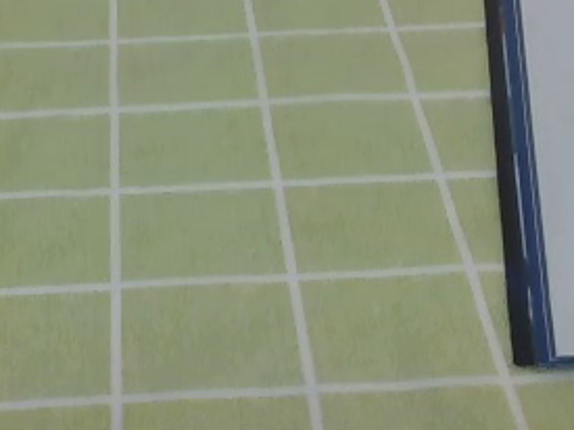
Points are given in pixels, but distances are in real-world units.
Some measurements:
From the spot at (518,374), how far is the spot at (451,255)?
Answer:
roughly 4.7 cm
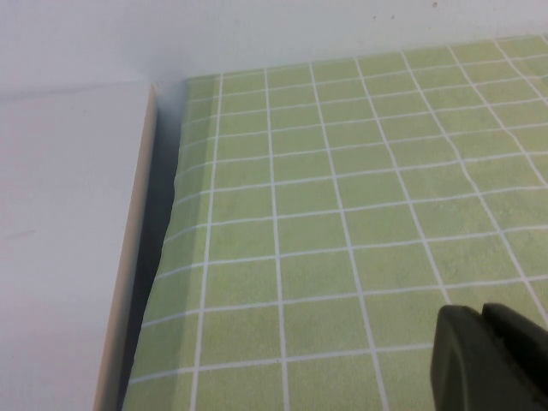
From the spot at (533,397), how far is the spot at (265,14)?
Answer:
roughly 55.6 cm
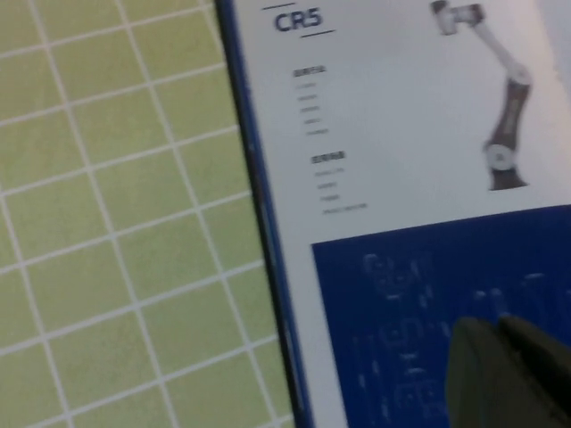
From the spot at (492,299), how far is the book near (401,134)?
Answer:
roughly 11.8 cm
